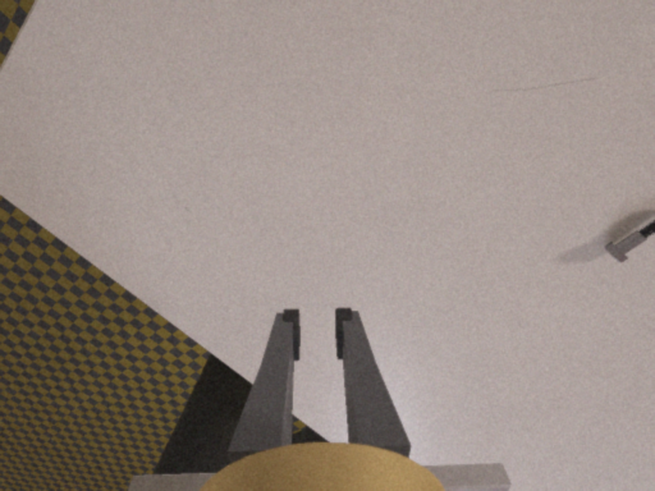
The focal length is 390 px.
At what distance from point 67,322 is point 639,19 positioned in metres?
1.60

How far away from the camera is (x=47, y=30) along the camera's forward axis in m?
0.16

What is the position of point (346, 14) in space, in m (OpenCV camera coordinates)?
(0.007, -0.088, 0.149)

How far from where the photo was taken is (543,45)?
5.79 inches

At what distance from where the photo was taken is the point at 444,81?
15.7 centimetres

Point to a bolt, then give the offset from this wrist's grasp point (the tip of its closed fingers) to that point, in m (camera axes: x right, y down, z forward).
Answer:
(630, 242), offset (0.142, -0.033, 0.019)

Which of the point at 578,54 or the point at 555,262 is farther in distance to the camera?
the point at 555,262

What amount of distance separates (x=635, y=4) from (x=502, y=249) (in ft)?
0.35

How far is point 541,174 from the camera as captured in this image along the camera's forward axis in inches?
6.80

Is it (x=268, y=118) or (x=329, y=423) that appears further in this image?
(x=329, y=423)

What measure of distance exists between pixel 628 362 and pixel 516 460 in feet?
0.38

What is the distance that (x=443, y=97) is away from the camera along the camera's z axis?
0.527ft

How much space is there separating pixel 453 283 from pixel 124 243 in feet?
0.60

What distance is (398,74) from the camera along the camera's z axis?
158 mm

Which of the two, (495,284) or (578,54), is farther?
(495,284)

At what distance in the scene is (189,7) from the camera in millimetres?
153

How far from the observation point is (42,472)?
1.94 meters

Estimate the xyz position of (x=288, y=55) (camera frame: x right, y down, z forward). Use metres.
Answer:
(-0.016, -0.077, 0.159)
